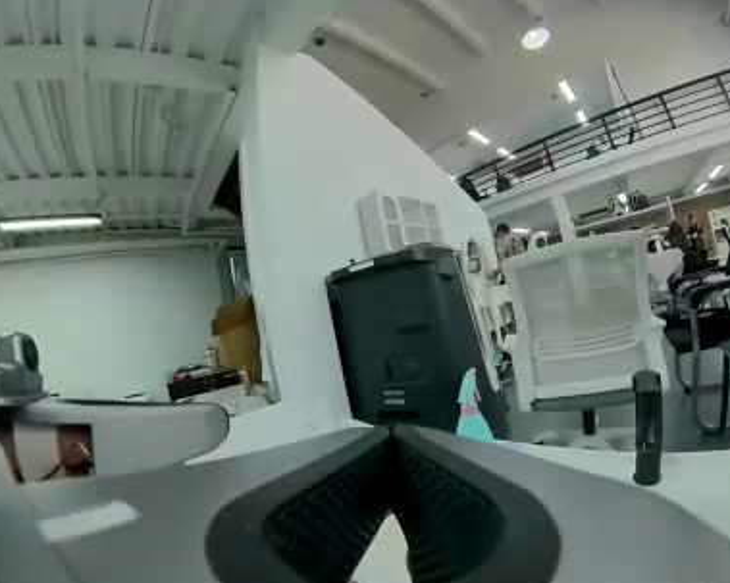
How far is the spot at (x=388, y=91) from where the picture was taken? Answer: 526.8 cm
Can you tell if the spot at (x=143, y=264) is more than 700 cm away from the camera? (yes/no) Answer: no
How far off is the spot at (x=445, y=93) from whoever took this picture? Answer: 530.2 cm
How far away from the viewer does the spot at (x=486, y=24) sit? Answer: 381.7 cm
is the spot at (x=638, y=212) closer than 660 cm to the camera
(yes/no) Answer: yes
